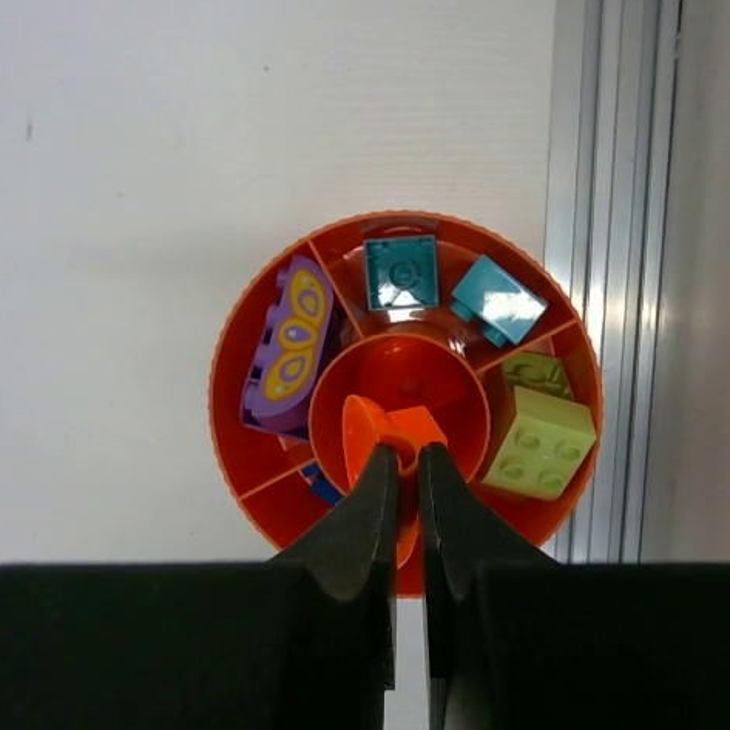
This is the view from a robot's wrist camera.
Is the blue lego at [490, 294] left or right of the robot hand?
=> That's right.
From the fingertips, how far forward (along the gripper axis) is the blue lego at [490, 294], in inches?
=> I'd say 3.0 inches.
